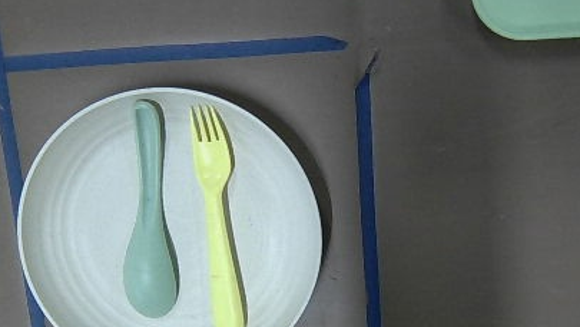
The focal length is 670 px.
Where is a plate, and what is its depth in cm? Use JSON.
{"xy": [79, 198], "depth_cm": 45.6}
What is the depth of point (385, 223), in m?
0.466
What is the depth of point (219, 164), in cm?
44.4
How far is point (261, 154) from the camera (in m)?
0.452
